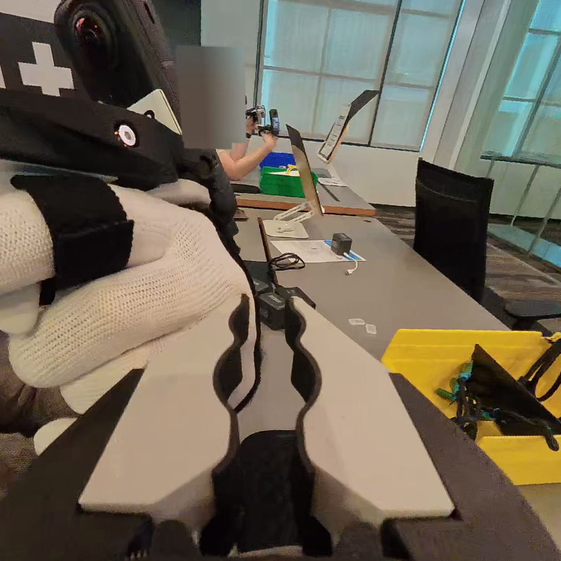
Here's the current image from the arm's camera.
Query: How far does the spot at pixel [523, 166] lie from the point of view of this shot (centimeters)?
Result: Depth: 501.3 centimeters.
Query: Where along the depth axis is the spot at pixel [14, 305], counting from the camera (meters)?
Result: I'd estimate 0.099 meters.
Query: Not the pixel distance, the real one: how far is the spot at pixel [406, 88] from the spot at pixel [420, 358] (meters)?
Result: Roughly 5.289 meters in a straight line.
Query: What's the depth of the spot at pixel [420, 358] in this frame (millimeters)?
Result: Close to 567 millimeters.
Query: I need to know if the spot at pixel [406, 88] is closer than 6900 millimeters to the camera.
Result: yes
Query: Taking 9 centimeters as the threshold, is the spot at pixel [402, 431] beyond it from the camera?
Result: no
